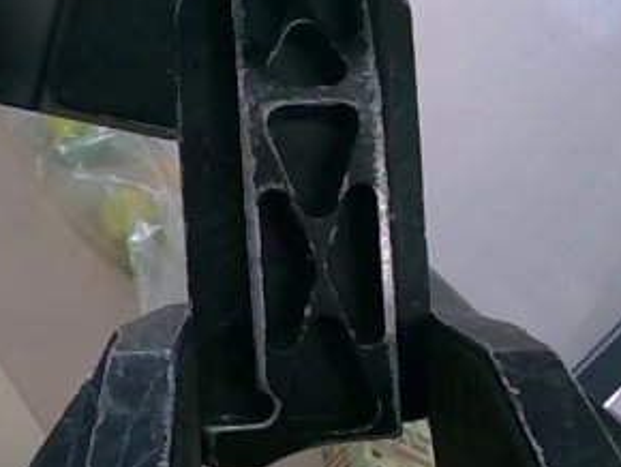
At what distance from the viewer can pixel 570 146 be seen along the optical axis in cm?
63.1

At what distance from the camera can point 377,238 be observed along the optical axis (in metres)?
0.094

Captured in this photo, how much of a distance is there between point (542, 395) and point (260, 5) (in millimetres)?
53

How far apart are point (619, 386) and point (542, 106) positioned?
0.212 metres

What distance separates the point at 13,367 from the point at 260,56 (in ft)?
1.015

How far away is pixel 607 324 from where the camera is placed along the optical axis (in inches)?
23.32

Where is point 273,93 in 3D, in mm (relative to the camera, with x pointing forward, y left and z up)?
(95, 4, 16)

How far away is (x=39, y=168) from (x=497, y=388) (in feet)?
1.590

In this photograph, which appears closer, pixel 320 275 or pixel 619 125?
pixel 320 275

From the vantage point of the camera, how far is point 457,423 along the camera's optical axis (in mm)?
88

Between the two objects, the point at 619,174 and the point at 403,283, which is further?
the point at 619,174

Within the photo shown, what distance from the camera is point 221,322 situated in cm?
9.4

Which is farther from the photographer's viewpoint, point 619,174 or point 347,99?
point 619,174

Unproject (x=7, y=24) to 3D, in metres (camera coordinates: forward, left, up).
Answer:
(0.134, 0.049, 0.034)

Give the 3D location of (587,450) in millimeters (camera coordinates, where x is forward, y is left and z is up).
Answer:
(70, -23, -18)

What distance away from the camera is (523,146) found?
645mm

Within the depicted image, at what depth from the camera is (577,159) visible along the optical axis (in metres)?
0.627

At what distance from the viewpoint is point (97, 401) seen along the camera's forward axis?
74mm

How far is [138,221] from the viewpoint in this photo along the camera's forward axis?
0.476m

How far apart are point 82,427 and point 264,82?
4.4cm

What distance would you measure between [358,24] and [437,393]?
42 mm
